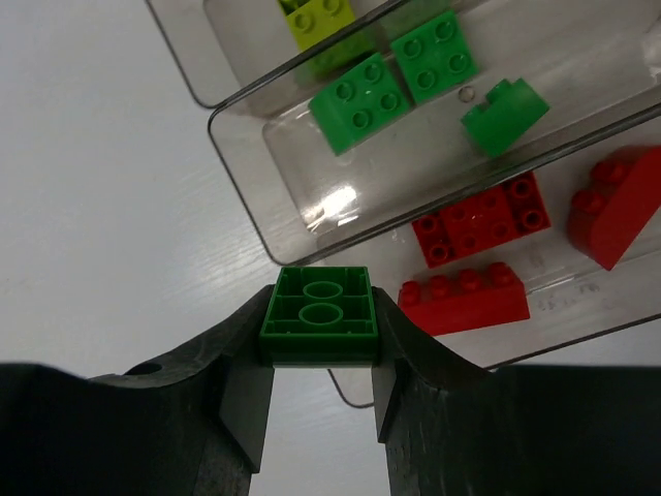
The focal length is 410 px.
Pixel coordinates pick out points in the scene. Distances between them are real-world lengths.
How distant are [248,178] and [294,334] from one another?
0.112m

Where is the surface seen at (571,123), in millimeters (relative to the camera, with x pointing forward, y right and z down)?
(204, 118, -62)

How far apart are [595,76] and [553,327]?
13.3 centimetres

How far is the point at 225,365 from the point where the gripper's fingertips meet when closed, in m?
0.071

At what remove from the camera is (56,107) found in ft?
0.851

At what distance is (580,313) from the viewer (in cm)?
22.4

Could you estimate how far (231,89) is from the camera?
23.4 cm

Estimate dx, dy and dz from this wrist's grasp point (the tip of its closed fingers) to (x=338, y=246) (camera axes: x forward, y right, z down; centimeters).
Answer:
(3.7, 0.5, -1.8)

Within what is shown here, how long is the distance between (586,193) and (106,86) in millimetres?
279

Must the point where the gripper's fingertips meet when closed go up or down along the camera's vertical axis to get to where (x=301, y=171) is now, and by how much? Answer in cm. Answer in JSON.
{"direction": "up", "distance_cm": 6.2}

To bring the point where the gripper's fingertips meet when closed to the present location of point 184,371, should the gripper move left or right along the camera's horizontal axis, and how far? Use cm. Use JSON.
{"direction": "left", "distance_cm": 2.3}

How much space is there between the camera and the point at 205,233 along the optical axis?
258 millimetres

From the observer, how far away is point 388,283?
240 millimetres

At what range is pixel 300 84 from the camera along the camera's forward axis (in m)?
0.209

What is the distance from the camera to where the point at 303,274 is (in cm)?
14.9

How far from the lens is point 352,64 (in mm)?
205

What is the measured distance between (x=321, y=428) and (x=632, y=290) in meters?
0.206

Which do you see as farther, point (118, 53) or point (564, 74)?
point (118, 53)

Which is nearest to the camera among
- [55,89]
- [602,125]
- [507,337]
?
[602,125]

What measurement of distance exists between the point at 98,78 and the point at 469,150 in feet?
0.749

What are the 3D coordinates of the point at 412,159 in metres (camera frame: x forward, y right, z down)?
(0.224, 0.040, -0.047)

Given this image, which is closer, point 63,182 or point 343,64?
point 343,64

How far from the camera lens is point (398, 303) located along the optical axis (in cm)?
21.9

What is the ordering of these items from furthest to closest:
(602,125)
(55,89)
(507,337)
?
(55,89)
(507,337)
(602,125)

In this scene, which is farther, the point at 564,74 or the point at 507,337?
the point at 507,337

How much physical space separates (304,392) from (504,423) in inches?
9.92

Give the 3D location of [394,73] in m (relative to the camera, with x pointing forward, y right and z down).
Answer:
(0.205, 0.028, -0.087)
